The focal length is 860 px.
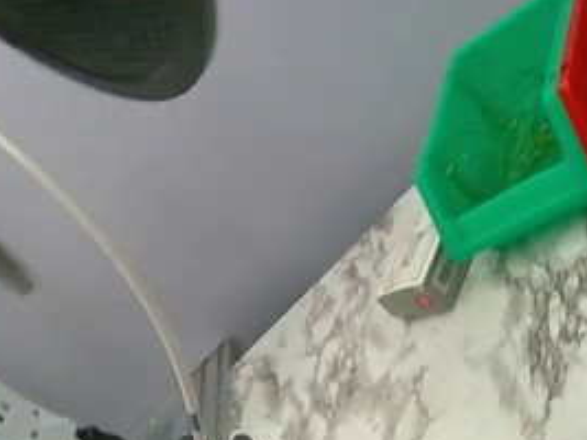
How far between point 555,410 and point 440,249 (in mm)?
183

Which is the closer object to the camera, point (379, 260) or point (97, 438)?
point (97, 438)

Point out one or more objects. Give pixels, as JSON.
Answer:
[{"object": "white cable", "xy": [91, 227]}]

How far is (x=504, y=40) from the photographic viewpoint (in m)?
0.674

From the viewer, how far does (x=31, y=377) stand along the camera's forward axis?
955 mm

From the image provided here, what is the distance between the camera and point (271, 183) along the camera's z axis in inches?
34.30

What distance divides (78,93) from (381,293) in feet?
1.199

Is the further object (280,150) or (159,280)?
(159,280)

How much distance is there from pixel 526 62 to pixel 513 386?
0.899 ft

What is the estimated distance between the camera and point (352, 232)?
0.896 metres

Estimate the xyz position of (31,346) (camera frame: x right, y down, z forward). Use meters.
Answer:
(-0.292, 0.140, 0.941)

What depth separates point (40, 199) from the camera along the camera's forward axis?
86.9cm

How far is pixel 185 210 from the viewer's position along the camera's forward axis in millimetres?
881

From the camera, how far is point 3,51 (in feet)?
2.656

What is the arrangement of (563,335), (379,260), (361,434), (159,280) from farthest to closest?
(159,280) → (379,260) → (361,434) → (563,335)

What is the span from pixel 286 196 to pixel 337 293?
0.422 ft

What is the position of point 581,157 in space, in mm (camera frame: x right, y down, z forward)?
(173, -36, 533)

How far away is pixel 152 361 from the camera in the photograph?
957mm
